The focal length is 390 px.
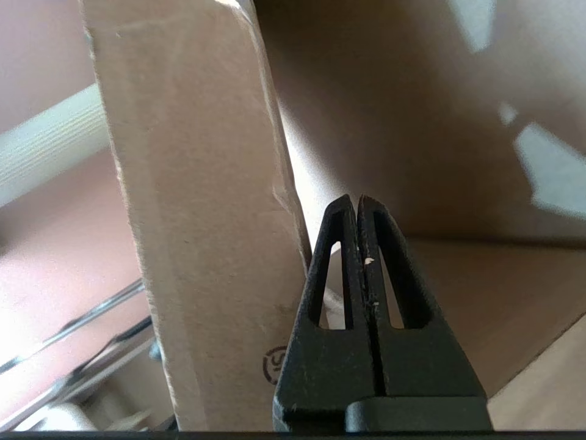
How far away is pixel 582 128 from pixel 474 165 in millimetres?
64

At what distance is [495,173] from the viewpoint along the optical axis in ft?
0.650

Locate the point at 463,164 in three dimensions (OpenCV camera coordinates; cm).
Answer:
(9.6, -3.2, 21.4)

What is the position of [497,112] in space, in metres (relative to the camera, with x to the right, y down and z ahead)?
(0.096, -0.050, 0.176)

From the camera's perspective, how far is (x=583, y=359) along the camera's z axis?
0.429 ft

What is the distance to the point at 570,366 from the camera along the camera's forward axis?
0.130 meters

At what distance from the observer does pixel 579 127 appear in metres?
0.147

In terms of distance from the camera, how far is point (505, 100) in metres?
0.169

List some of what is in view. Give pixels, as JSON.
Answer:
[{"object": "cardboard wall", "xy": [199, 214]}]

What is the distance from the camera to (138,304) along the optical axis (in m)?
1.414

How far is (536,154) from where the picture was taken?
0.561ft

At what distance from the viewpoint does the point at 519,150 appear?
178 millimetres
